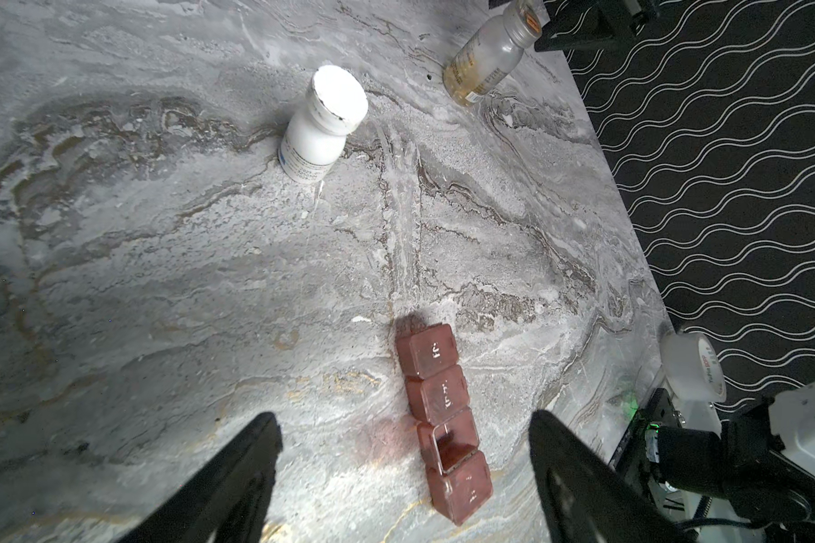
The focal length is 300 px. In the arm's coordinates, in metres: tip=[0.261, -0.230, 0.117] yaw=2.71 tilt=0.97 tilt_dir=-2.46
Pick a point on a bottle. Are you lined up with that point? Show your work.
Bottle: at (491, 55)
Spot straight below the gripper: (301, 407)
Gap right in the image ≈ 0.133 m
Gap up in the image ≈ 0.295 m
Image right, in the arm's axes = (cos(yaw), sin(yaw)) = (cos(2.71), sin(2.71)) = (-0.908, 0.418)
Image up, in the arm's axes = (-sin(yaw), cos(yaw)) = (-0.418, -0.908)
Move = gap right * image right + gap up * image up = 0.133 * (-0.908, 0.418) + 0.295 * (-0.418, -0.908) = (-0.244, -0.212) m
Target = tip + move = (0.261, -0.230) + (-0.244, -0.212) = (0.017, -0.442) m
Length of the move = sqrt((-0.244)^2 + (-0.212)^2) = 0.323 m
Lined up (within 0.02 m)? 0.323 >= 0.02, so no
